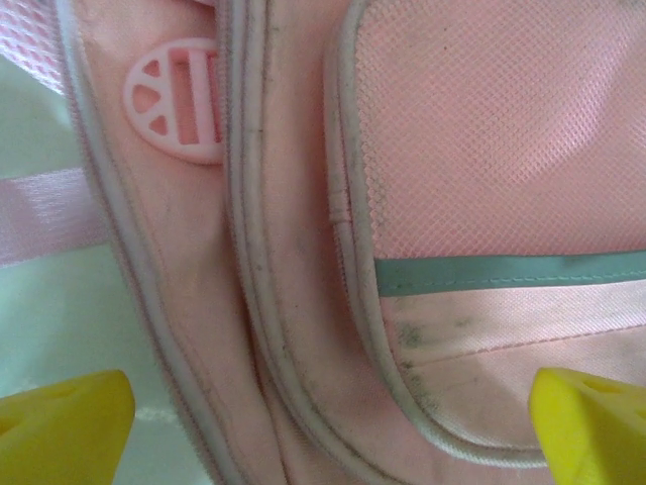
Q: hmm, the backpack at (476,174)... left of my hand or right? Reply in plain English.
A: In the photo, the backpack at (476,174) is found to the right of the gripper.
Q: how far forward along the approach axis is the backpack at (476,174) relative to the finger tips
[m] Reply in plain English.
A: Along the tool axis, the backpack at (476,174) sits beyond the tool tip by 0.043 metres.
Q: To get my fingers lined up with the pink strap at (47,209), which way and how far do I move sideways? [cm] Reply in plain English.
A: Measured sideways from the fingers, the position of the pink strap at (47,209) is 9.3 centimetres to the left.
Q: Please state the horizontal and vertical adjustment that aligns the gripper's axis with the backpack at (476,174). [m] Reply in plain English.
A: To center the backpack at (476,174) on the tool axis, the gripper moves 0.042 metres to the right and 0.039 metres up.
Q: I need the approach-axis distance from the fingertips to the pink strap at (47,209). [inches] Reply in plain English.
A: Moving straight along its axis, the tool tip reaches the level of the pink strap at (47,209) after 2.0 inches.
